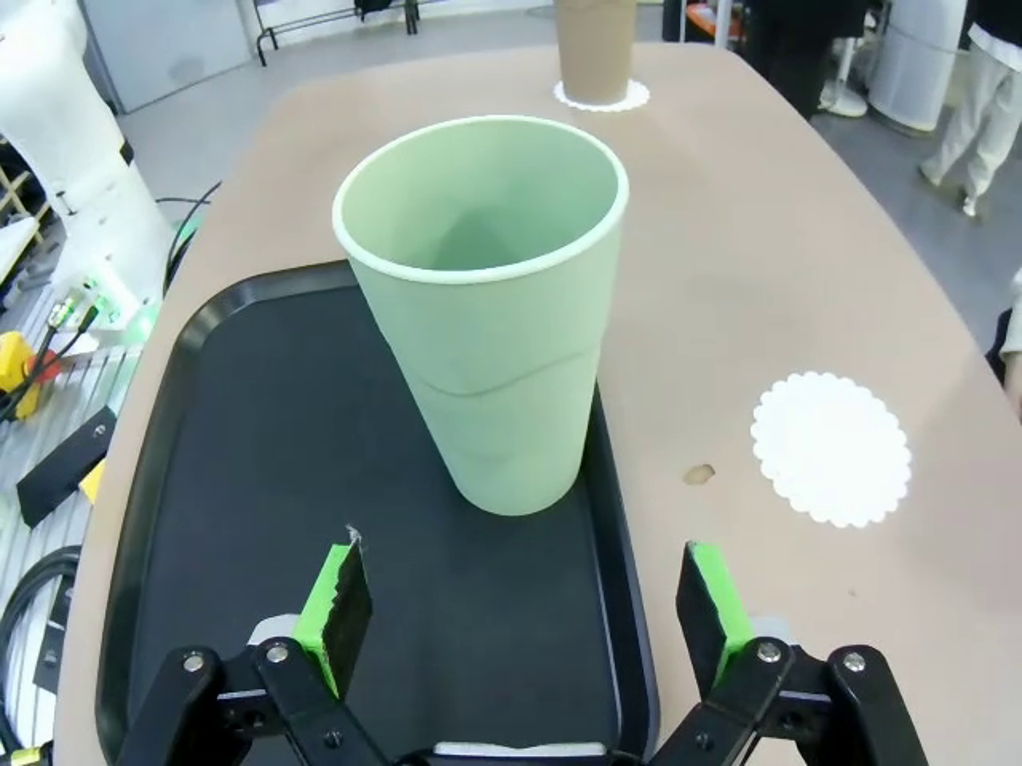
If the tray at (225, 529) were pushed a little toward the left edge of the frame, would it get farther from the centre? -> yes
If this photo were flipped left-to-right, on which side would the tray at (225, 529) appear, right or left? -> right
